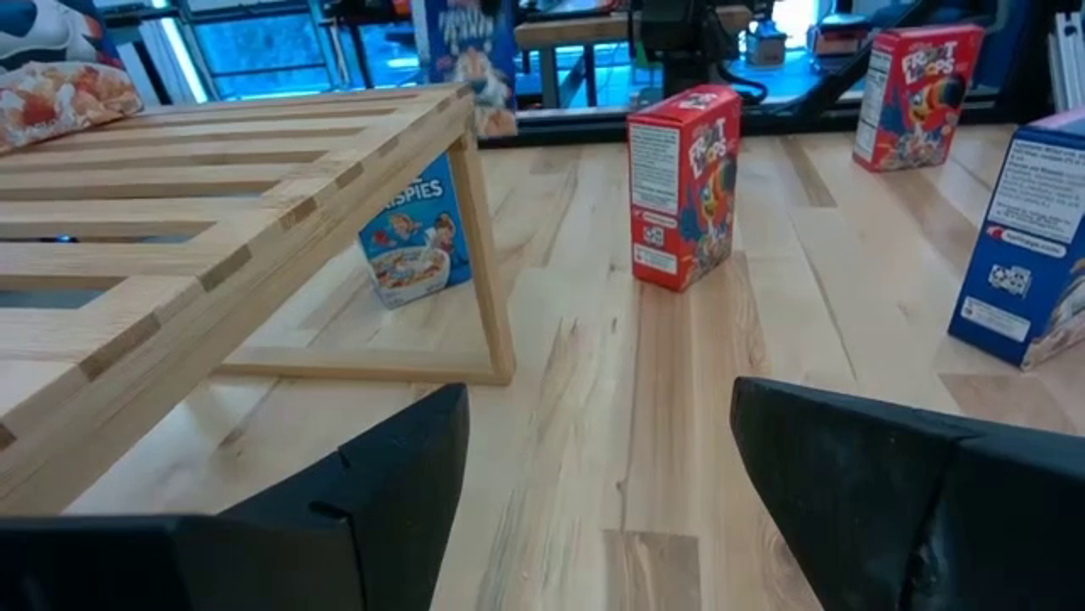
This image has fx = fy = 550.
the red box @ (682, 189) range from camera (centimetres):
36
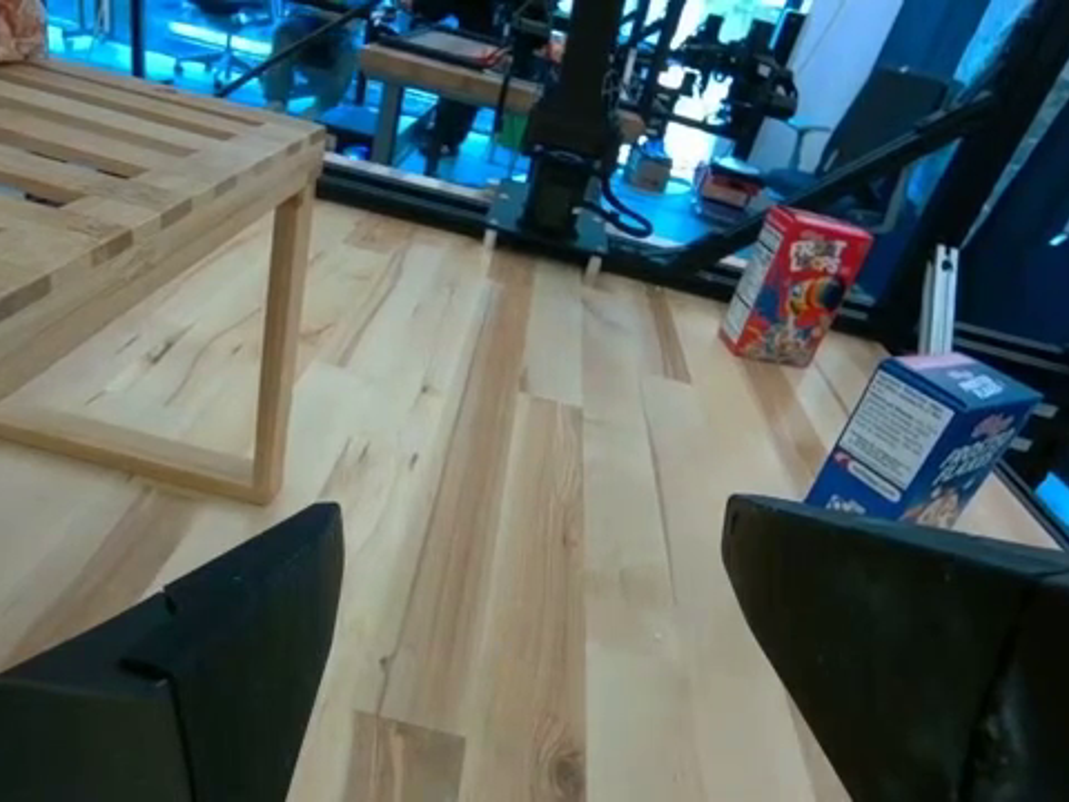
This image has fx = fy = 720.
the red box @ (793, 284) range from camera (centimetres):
61
